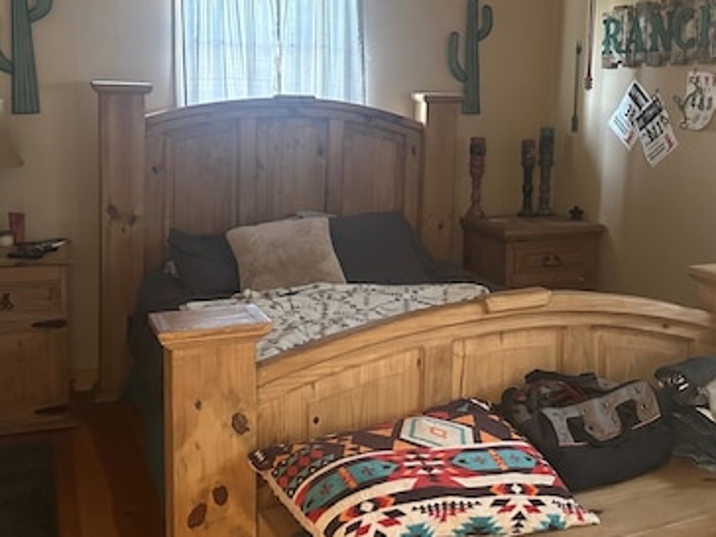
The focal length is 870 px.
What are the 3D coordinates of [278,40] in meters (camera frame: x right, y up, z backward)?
(-0.38, 1.09, -4.11)

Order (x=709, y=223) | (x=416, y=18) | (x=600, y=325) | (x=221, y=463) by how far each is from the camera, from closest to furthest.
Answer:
(x=221, y=463) → (x=600, y=325) → (x=709, y=223) → (x=416, y=18)

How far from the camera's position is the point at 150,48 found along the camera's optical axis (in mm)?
3994

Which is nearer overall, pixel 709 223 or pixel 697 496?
pixel 697 496

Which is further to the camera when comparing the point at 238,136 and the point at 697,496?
the point at 238,136

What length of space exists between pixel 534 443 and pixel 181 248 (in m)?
2.09

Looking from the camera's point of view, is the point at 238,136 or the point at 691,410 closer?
the point at 691,410

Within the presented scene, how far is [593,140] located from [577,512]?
290 centimetres

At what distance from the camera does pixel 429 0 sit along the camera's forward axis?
14.5ft

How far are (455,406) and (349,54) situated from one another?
2567mm

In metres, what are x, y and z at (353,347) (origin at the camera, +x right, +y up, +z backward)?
(-0.01, -0.18, -2.06)

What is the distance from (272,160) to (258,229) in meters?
0.43

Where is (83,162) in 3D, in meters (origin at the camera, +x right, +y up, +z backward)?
(-1.23, 0.48, -3.98)

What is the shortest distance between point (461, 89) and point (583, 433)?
2.83 m

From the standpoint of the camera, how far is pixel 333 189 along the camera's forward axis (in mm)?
4179

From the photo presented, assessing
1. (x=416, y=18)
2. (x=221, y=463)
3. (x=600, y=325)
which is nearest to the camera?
(x=221, y=463)

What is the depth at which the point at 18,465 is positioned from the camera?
3382 mm

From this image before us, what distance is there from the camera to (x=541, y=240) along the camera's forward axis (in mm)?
4235

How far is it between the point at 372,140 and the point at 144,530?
2115mm

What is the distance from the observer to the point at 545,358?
2.32 m

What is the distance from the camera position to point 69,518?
9.82 ft

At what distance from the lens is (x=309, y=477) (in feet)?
6.01

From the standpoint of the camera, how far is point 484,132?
467 cm
